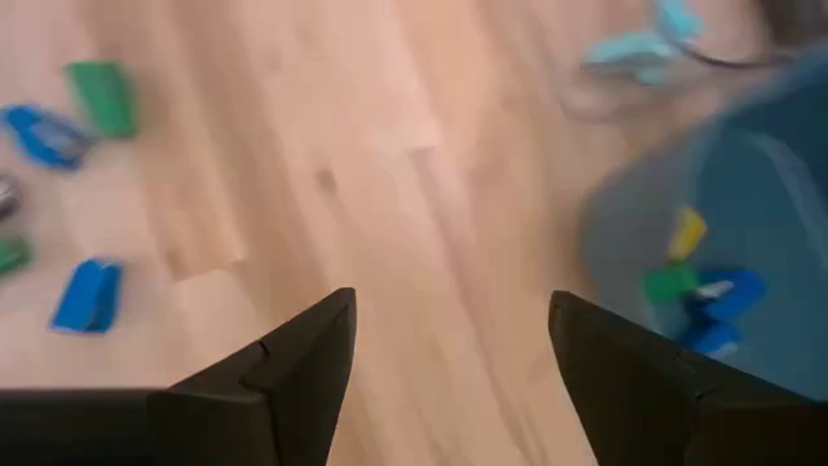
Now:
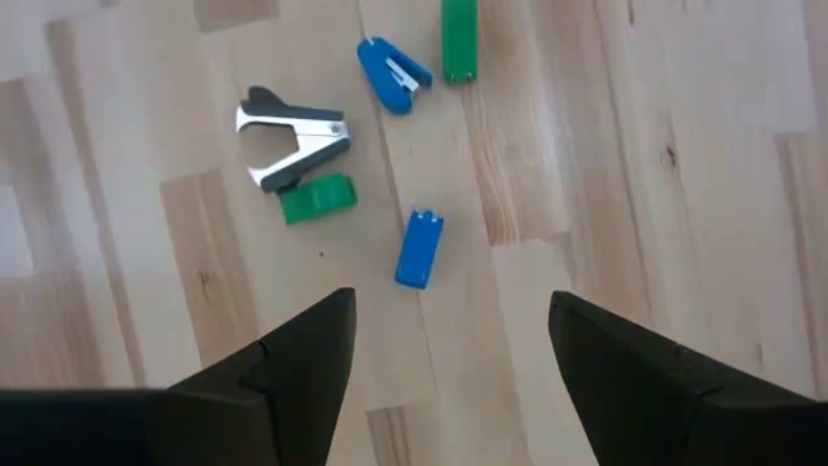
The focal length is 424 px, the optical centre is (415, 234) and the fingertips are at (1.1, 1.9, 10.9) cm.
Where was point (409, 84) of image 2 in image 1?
[58, 143]
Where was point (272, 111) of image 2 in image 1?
out of view
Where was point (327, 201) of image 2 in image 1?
out of view
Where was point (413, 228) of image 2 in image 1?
[77, 277]
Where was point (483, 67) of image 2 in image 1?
[148, 119]
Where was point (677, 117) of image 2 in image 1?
[326, 148]
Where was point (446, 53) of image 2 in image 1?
[90, 111]
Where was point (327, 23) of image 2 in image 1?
out of view
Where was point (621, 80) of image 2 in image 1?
[271, 120]
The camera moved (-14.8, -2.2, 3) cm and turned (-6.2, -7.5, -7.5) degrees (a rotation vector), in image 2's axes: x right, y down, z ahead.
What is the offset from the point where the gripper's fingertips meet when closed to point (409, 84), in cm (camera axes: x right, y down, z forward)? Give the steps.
Same point in image 1: (58, 143)
Lens distortion: small
Corrected for the turn = (58, 143) rotated by (6.2, 7.5, 7.5) degrees = (150, 64)
Parallax in x = 150 - 409 = -259 px
Pixels from centre = 150 - 415 = -265 px
Depth = (focal length * move right - pixels from centre * move ahead) / parallax = (424 * (-14.8) - (-265) * 3) / (-259) = (-6275.2 - (-795)) / (-259) = -5480.2 / (-259) = 21.2 cm
Right of the camera = (x - centre x) * depth / focal length = (409 - 415) * 21.2 / 424 = -0.3 cm
Down from the camera = (y - centre y) * depth / focal length = (84 - 234) * 21.2 / 424 = -7.5 cm
Offset = (right, down, depth) - fingertips = (-0.3, -7.5, 21.2) - (1.1, 1.9, 10.9) = (-1.4, -9.4, 10.3) cm
Would the fingertips close on that exact spot? no
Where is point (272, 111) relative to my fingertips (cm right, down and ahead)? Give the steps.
Same point in image 1: out of view, so can't triangulate
Estimated depth ~ 20.9 cm
Right of the camera = (x - centre x) * depth / focal length = (272 - 415) * 20.9 / 424 = -7.0 cm
Down from the camera = (y - centre y) * depth / focal length = (111 - 234) * 20.9 / 424 = -6.1 cm
Offset = (right, down, depth) - fingertips = (-7.0, -6.1, 20.9) - (1.1, 1.9, 10.9) = (-8.1, -8.0, 10.0) cm
Would the fingertips close on that exact spot? no
